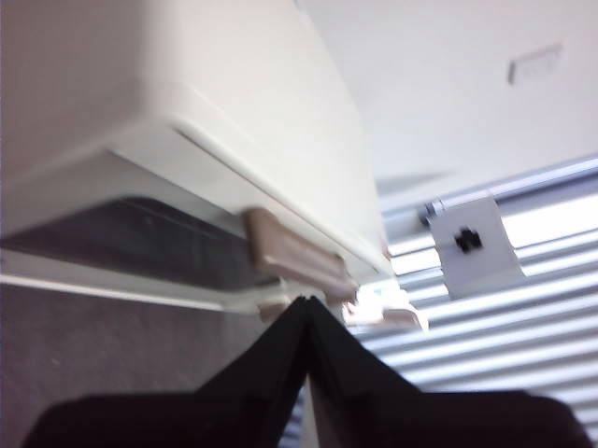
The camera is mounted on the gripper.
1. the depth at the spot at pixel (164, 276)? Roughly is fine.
297 mm
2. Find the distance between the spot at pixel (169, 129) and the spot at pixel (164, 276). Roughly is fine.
185 mm
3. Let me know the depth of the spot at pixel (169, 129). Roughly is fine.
134 mm
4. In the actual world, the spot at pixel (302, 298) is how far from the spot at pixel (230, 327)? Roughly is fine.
399 mm
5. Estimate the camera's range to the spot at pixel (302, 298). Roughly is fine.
130 mm
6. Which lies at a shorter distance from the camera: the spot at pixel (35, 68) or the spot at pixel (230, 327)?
The spot at pixel (35, 68)
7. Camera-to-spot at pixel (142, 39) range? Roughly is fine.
124 mm
